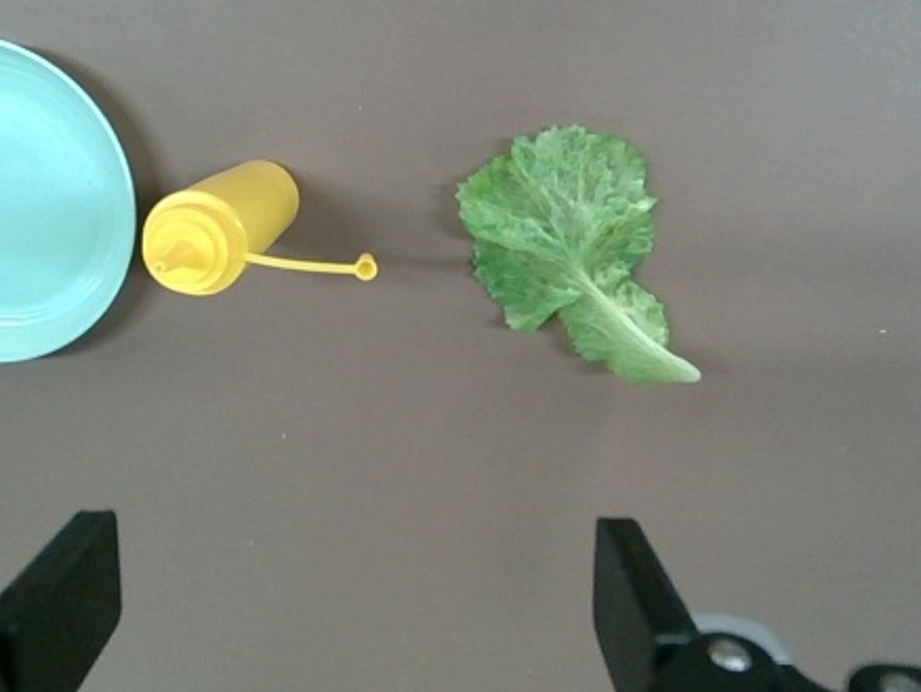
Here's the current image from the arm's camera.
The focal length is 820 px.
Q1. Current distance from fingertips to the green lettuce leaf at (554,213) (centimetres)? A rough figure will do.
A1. 33 cm

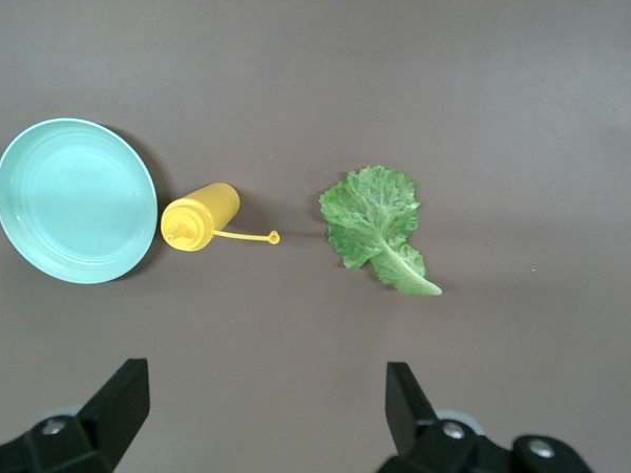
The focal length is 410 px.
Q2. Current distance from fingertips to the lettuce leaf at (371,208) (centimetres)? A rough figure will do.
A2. 33 cm

